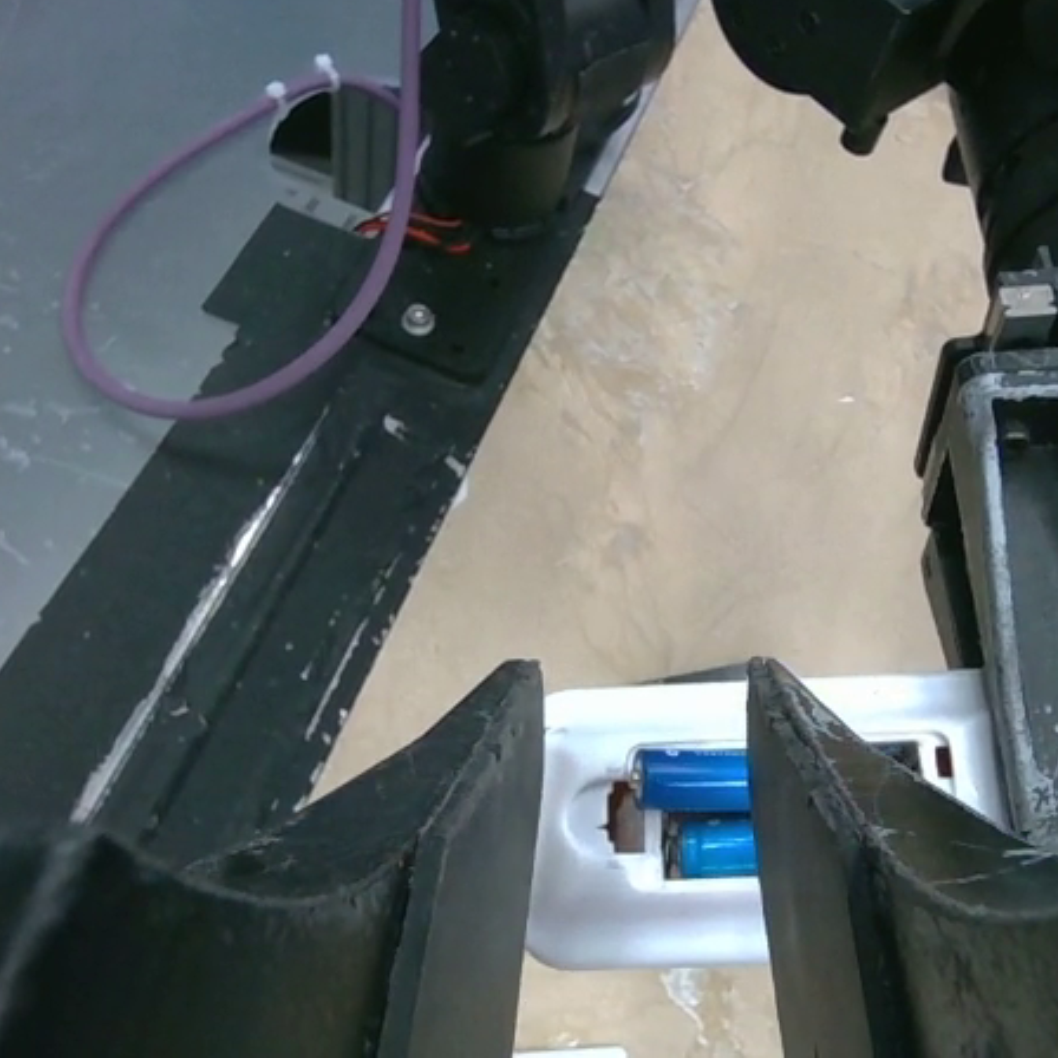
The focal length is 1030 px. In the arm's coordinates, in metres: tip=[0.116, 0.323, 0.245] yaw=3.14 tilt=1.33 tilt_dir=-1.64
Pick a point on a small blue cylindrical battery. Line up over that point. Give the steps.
Small blue cylindrical battery: at (686, 780)
Spot straight below the gripper: (595, 753)
Offset right in the picture ~ 0.015 m
Offset up in the picture ~ -0.006 m
Picture right, in the arm's axes = (cos(yaw), sin(yaw)) = (cos(3.14), sin(3.14)) = (-1.000, 0.002)
Picture up, in the arm's axes = (-sin(yaw), cos(yaw)) = (-0.002, -1.000)
Move = offset right * picture right + offset up * picture up = 0.015 * (-1.000, 0.002) + (-0.006) * (-0.002, -1.000) = (-0.015, 0.006) m
New position = tip + move = (0.116, 0.323) + (-0.015, 0.006) = (0.101, 0.329) m
Length of the move = sqrt((-0.015)**2 + 0.006**2) = 0.016 m
Lined up to begin with (within 0.02 m)? 0.016 < 0.02, so yes
